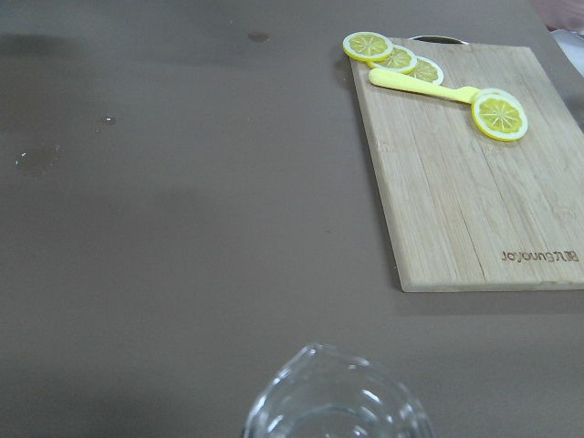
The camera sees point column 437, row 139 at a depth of 42 cm.
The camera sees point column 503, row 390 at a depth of 30 cm.
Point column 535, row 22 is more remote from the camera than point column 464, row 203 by 24 cm.
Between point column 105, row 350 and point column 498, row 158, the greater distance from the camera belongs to point column 498, row 158.
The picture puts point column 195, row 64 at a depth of 47 cm.
